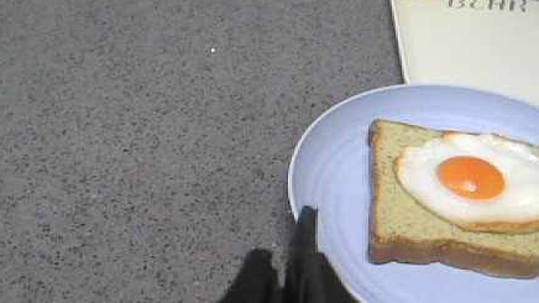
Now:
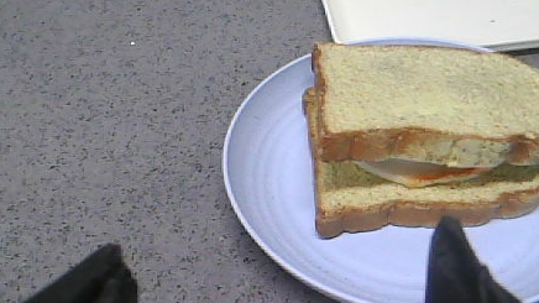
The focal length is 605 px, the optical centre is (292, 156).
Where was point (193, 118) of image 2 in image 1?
[261, 128]
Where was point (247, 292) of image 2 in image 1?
hidden
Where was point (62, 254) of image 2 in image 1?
[125, 231]
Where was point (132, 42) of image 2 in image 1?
[213, 49]
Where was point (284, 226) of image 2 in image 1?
[337, 244]
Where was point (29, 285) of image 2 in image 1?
[91, 253]
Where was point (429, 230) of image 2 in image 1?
[476, 274]
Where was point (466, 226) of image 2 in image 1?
[513, 277]
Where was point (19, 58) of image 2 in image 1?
[106, 46]
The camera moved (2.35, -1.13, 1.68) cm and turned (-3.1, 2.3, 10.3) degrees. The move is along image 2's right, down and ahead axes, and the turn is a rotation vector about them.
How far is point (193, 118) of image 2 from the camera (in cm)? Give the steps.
In image 1: (261, 128)
Lens distortion: small
Without the rotation = (261, 128) rotated by (3.1, -2.3, -10.3) degrees = (229, 103)
Disparity in x = 229 - 193 = 36 px
Pixels from centre = 229 - 292 = -63 px
Depth = (focal length * move right - pixels from centre * move ahead) / disparity = (605 * 2.35 - (-63) * 1.68) / 36 = (1421.75 - (-105.84)) / 36 = 1527.59 / 36 = 42.4 cm
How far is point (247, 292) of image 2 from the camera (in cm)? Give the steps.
In image 1: hidden, so can't triangulate
Depth by eye ~ 32.6 cm
